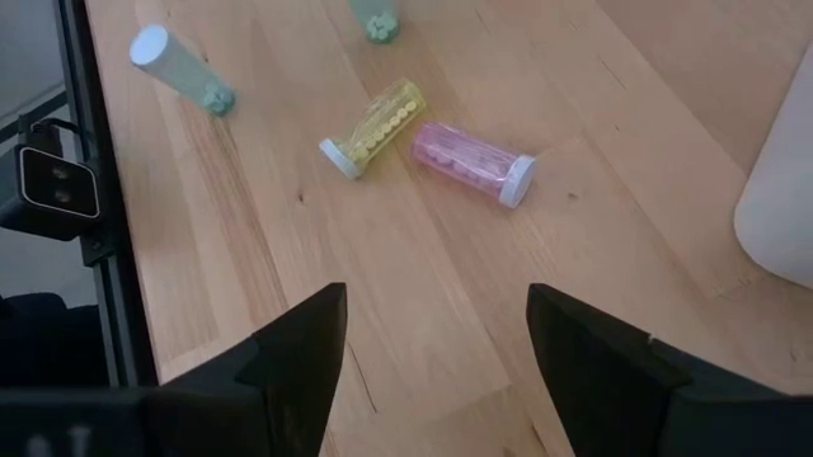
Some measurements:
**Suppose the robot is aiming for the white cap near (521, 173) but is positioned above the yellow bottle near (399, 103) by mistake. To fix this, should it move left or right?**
right

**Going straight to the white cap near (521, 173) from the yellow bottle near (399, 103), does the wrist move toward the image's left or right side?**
right

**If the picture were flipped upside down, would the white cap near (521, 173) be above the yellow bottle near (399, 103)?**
yes

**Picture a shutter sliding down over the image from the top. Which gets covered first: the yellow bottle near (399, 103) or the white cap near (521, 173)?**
the yellow bottle

